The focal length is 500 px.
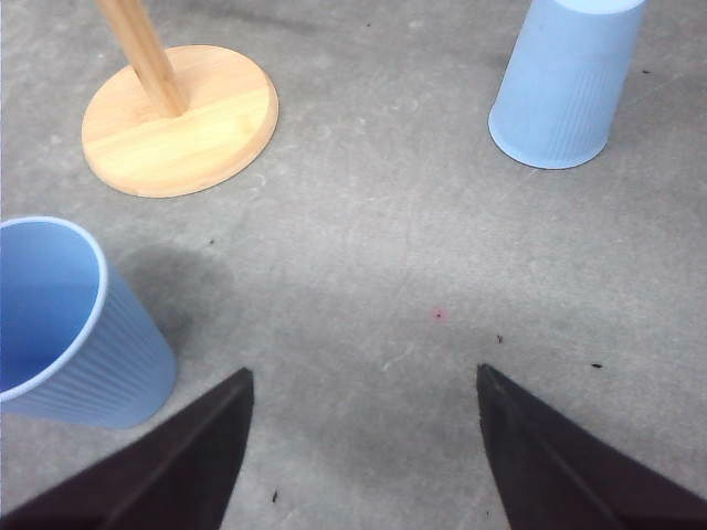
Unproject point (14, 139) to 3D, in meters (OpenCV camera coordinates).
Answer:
(-0.275, -0.098, 0.396)

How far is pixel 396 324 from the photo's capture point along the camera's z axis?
0.974 ft

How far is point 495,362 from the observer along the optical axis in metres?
0.282

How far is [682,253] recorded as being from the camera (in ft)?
1.006

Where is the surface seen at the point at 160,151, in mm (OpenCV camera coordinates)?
(-145, -80, 359)

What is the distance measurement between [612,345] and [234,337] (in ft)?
0.715

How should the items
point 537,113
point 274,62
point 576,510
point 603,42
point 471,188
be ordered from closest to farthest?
point 576,510
point 603,42
point 537,113
point 471,188
point 274,62

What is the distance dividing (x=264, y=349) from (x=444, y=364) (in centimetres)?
10.5

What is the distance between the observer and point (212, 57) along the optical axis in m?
0.405

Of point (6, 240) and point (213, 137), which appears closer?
point (6, 240)

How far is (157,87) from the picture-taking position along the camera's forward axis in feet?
1.144

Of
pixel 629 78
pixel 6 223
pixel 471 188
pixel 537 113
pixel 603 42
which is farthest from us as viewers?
pixel 629 78

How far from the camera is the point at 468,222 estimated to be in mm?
328

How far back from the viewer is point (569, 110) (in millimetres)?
307

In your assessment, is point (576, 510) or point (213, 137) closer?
point (576, 510)

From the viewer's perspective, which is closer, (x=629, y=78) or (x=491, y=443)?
(x=491, y=443)

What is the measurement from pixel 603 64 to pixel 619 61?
1.1cm

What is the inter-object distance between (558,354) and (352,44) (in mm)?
299

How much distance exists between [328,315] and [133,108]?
0.749 feet

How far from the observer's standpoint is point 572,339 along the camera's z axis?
0.285 meters

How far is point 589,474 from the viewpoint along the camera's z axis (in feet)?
0.253

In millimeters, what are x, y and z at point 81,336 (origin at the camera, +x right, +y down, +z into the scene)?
(-106, 27, 189)

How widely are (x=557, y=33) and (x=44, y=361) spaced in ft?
1.085
